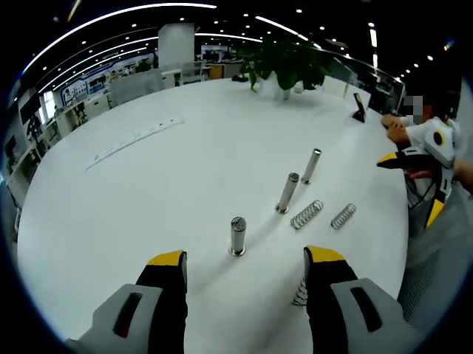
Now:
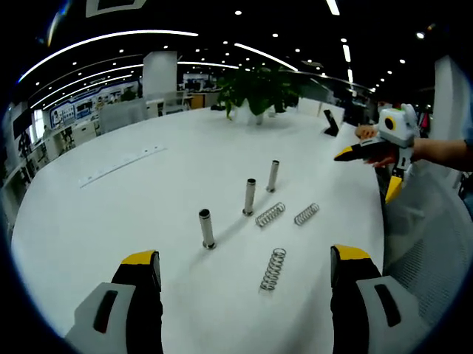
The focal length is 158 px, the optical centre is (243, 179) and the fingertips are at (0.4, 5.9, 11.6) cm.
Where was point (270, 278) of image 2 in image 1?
[303, 293]
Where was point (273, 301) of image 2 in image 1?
[304, 318]
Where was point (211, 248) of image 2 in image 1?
[239, 255]
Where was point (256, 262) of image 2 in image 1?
[290, 273]
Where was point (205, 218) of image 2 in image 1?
[238, 231]
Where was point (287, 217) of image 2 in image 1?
[324, 219]
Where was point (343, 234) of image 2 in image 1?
[378, 245]
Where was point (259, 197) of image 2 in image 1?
[296, 192]
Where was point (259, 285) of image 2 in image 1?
[291, 301]
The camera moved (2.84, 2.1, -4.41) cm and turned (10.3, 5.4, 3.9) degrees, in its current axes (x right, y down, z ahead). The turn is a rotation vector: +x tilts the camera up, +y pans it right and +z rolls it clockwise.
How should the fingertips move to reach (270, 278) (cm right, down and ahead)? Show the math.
Match in image 1: (303, 293)
Lens distortion: too large to triangulate
Estimated depth ≈ 14.9 cm
Right of the camera ≈ 3.0 cm
Down from the camera ≈ 11.1 cm
From the fingertips = (right, down, depth) - fingertips = (3.0, 11.1, 14.9) - (0.4, 5.9, 11.6) = (2.6, 5.2, 3.3) cm
Between the fingers? no
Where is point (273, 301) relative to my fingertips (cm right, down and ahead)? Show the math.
Match in image 1: (304, 318)
Lens distortion: too large to triangulate
Estimated depth ≈ 12.6 cm
Right of the camera ≈ 3.1 cm
Down from the camera ≈ 12.7 cm
From the fingertips = (right, down, depth) - fingertips = (3.1, 12.7, 12.6) - (0.4, 5.9, 11.6) = (2.7, 6.8, 1.0) cm
Between the fingers? no
